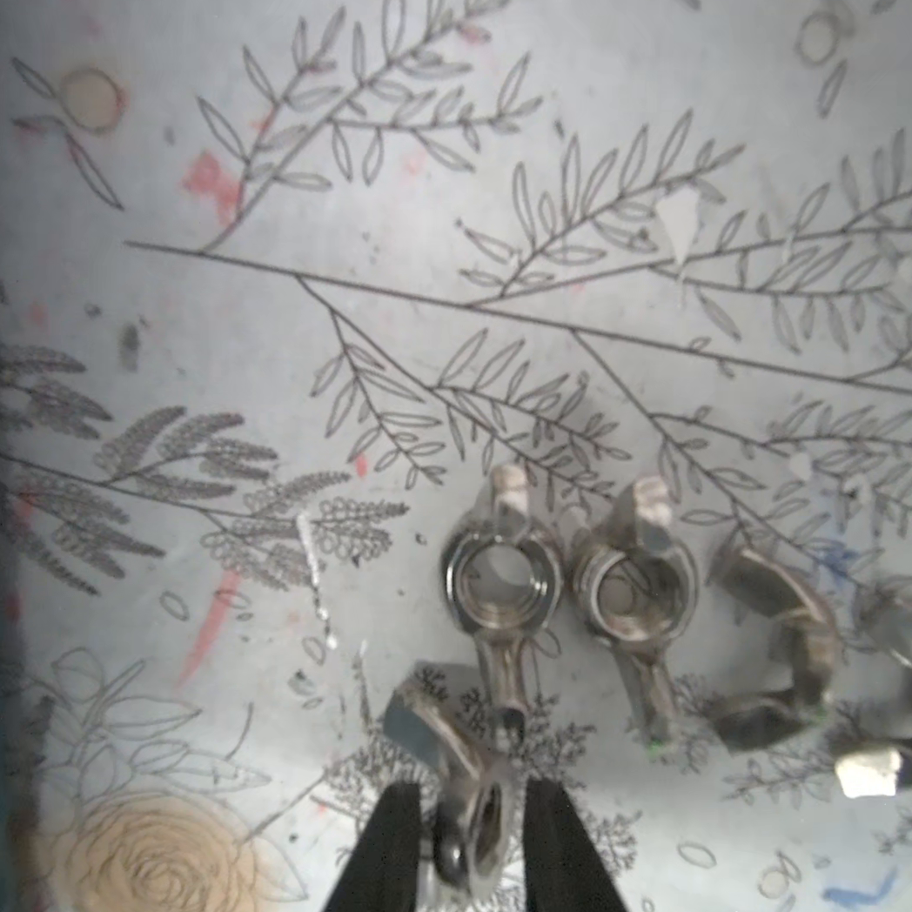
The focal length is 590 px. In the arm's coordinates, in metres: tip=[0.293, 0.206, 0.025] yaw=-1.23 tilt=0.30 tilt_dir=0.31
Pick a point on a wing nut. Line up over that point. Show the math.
Wing nut: at (470, 826)
Spot straight below the gripper: (473, 816)
Error right in the image ≈ -0.001 m
Error up in the image ≈ 0.000 m
Image right, in the arm's axes = (cos(yaw), sin(yaw)) = (cos(-1.23), sin(-1.23)) = (0.334, -0.942)
Image up, in the arm's axes = (-sin(yaw), cos(yaw)) = (0.942, 0.334)
Move = error right × image right + error up × image up = -0.001 × (0.334, -0.942) + 0.000 × (0.942, 0.334) = (0.000, 0.001) m
Target = tip + move = (0.293, 0.206) + (0.000, 0.001) = (0.293, 0.207) m
Length of the move = √(0.000² + 0.001²) = 0.001 m
Lined up before the move (within 0.02 m)? 0.001 < 0.02, so yes
